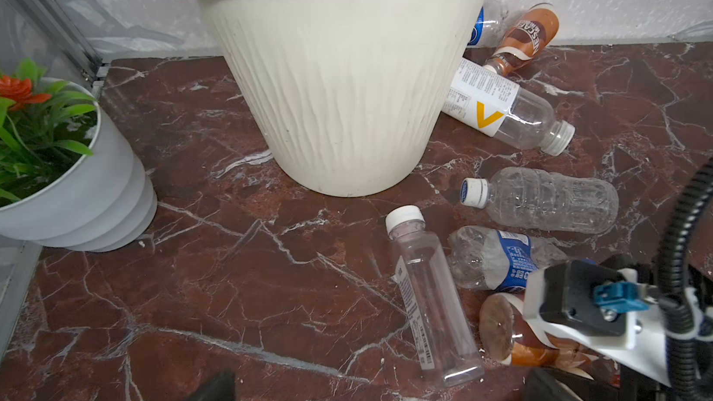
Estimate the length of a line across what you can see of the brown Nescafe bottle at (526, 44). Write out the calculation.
Actual size ≈ 5.3 cm
Opposite edges: (510, 29), (536, 54)
Size in the image = √((536 − 510)² + (54 − 29)²) = 36 px
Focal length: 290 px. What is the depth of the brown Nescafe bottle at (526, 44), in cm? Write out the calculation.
Depth = focal length × actual size ÷ size in the image = 290 × 5.3 ÷ 36 = 42.7 cm
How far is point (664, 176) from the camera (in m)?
0.413
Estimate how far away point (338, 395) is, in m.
0.273
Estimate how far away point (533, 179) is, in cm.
31.8
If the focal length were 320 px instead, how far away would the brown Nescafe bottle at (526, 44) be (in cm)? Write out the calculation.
Depth = focal length × actual size ÷ size in the image = 320 × 5.3 ÷ 36 = 47.1 cm
